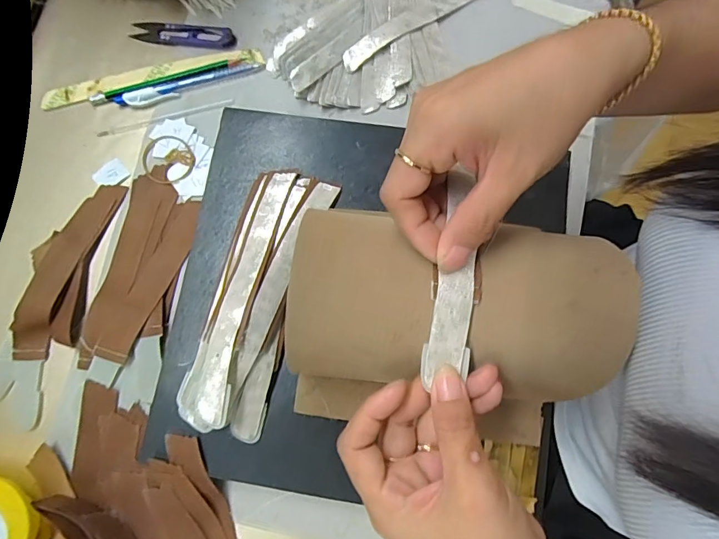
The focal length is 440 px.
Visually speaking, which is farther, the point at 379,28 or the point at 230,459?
the point at 379,28

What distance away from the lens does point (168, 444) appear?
0.329m

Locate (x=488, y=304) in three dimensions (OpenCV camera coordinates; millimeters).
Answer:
(66, 18, 225)

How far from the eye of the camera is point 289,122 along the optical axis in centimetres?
38.0

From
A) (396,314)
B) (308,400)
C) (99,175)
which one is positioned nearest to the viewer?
(396,314)

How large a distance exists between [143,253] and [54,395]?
133 mm

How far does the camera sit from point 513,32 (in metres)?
0.421

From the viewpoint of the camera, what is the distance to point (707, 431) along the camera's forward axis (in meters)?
0.179

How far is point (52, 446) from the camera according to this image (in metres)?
0.345

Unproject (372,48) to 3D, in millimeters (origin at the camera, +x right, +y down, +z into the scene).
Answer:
(12, -202, 400)

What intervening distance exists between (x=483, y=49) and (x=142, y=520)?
0.504m

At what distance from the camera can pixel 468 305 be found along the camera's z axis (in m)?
0.220

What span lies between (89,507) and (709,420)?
403mm

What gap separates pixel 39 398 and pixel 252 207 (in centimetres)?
23.3

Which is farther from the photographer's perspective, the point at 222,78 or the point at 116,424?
the point at 222,78

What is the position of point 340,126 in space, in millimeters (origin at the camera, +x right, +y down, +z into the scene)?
(-16, -125, 381)

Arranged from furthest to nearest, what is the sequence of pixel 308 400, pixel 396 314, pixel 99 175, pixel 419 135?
pixel 99 175 > pixel 308 400 > pixel 396 314 > pixel 419 135

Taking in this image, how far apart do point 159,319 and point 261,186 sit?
13.8 cm

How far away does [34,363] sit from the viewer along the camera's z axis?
361 millimetres

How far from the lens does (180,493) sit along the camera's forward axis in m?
0.331

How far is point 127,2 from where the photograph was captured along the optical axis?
0.422 metres

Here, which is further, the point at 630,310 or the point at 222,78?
the point at 222,78

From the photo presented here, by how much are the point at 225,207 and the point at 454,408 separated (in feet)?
0.821
